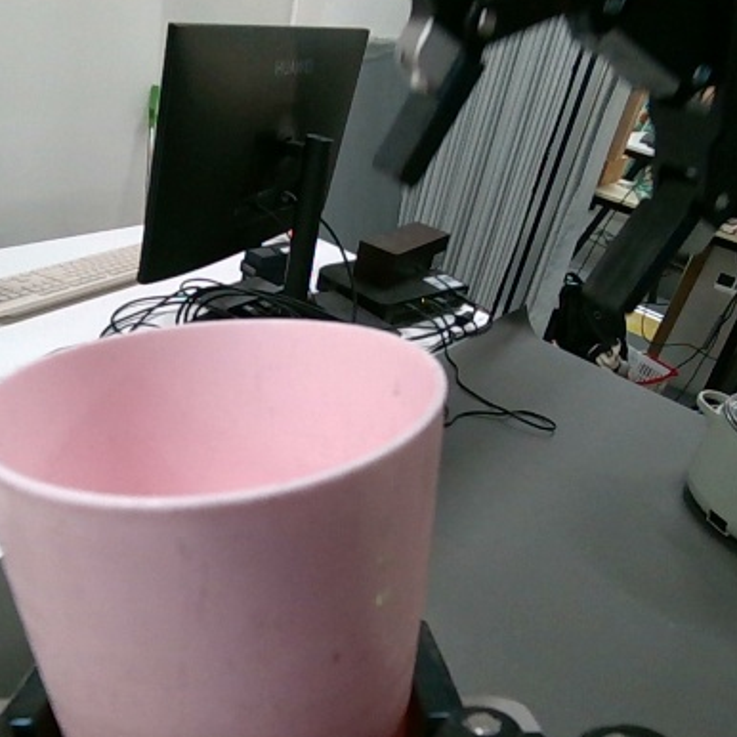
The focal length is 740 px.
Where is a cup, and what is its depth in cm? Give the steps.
Location: (199, 722)
Edges: (12, 589), (424, 589)
Size in the image = 424 - 12 = 412 px
Actual size ≈ 6.3 cm
Depth = focal length * actual size / size in the image = 740 * 6.3 / 412 = 11.3 cm
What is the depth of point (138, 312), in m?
1.21
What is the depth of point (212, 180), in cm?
97.7
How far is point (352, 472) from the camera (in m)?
0.09
